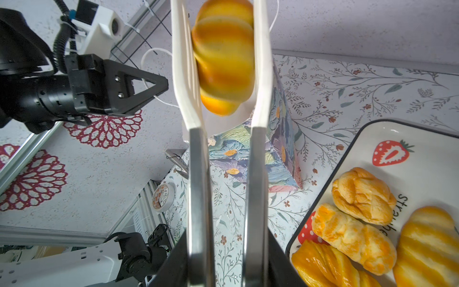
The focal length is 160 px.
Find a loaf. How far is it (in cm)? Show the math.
Pixel: (357, 239)
Endpoints: (344, 253), (364, 224)
Size in the image = sqrt((364 - 344)^2 + (253 - 224)^2) = 35 px
Actual size ≈ 5.5 cm
Distance from the camera = focal length * actual size / size in the image = 160 * 5.5 / 35 = 25.1 cm
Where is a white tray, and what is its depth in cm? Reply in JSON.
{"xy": [408, 180], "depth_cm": 28.2}
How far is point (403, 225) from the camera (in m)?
0.26
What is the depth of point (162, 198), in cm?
58.1
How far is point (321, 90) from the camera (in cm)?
45.9
